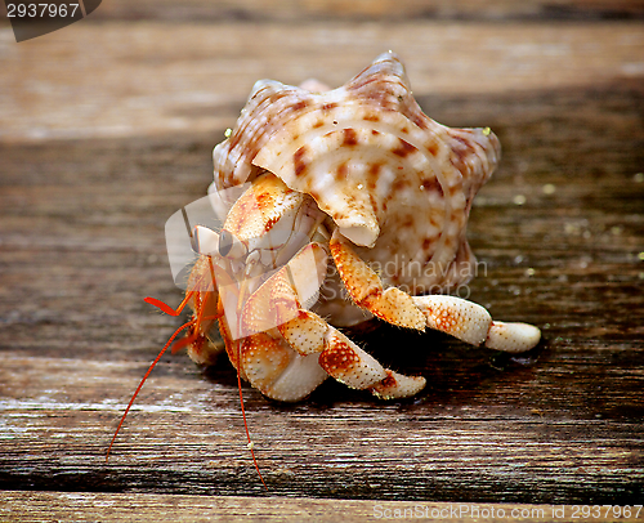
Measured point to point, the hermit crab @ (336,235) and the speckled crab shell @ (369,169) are 1.1 cm apart.
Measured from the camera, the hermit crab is 12.7 cm away.
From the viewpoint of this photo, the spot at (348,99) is 12.6 cm away.
